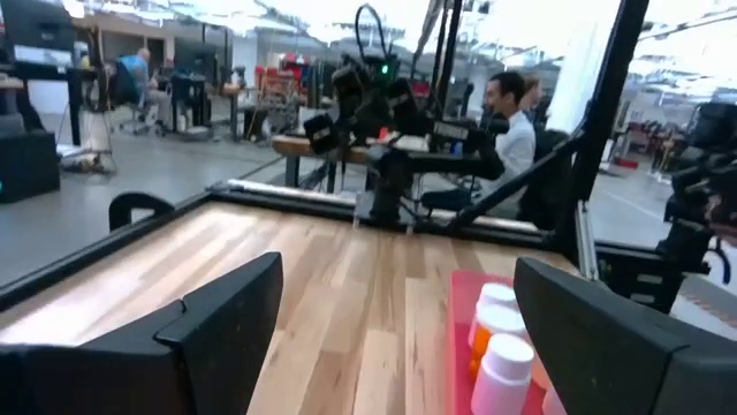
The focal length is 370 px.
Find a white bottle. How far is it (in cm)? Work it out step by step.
Location: (502, 380)
Endpoints: (479, 371), (529, 383)
Span in the image = √((529 - 479)² + (383 - 371)²) = 51 px
Physical span ≈ 4.0 cm
Distance = focal length × physical span / span in the image = 370 × 4.0 / 51 = 29.0 cm
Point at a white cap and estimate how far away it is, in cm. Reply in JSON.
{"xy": [510, 353], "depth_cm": 30.1}
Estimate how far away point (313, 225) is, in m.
0.738
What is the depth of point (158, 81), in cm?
468.2
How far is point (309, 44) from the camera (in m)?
4.454
